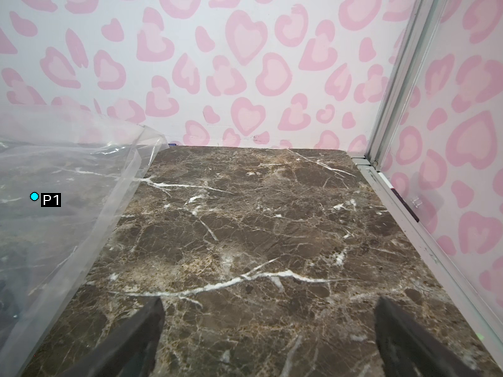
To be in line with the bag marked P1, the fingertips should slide 339 mm left.
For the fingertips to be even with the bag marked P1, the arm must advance 203 mm.
